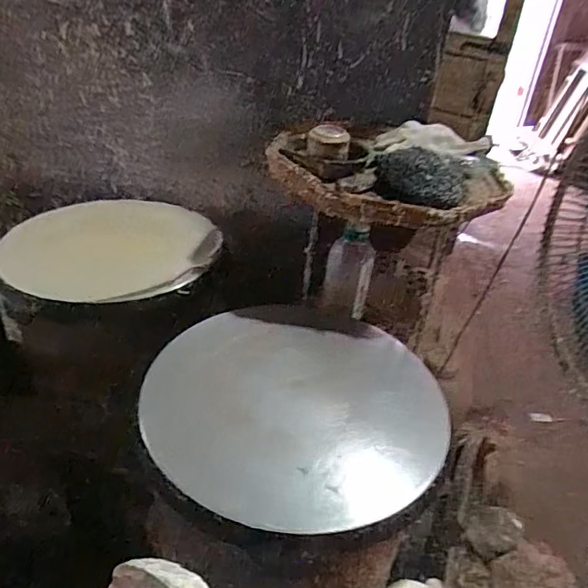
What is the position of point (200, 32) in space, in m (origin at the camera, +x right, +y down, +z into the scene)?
(-0.184, -0.516, 1.012)

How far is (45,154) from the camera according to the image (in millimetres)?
1217

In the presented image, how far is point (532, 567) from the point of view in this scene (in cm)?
134.7

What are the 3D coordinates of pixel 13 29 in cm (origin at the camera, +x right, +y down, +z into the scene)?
(-59.8, -56.3, 109.1)

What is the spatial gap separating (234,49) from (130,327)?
592mm

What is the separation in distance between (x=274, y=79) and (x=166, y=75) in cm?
22.8

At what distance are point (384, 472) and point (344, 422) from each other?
0.257 ft

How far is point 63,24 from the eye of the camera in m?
1.05

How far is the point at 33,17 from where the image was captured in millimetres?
1066

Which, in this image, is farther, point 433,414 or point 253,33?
point 253,33

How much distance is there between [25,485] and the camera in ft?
3.41

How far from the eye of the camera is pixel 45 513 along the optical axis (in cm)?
105.2

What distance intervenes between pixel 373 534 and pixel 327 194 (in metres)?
0.44

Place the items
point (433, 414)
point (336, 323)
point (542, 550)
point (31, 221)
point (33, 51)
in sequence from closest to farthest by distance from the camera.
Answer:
point (433, 414), point (336, 323), point (31, 221), point (33, 51), point (542, 550)

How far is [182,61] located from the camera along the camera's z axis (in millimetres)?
1049

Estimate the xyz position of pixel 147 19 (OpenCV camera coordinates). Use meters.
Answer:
(-0.292, -0.546, 1.022)

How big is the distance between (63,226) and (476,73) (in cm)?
214.2

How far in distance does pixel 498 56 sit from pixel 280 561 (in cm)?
244.0

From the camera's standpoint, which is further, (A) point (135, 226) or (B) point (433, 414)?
(A) point (135, 226)

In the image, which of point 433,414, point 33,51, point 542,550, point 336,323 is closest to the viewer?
point 433,414

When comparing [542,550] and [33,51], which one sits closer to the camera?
[33,51]

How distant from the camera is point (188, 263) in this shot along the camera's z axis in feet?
2.91

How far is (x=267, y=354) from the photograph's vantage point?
0.73m
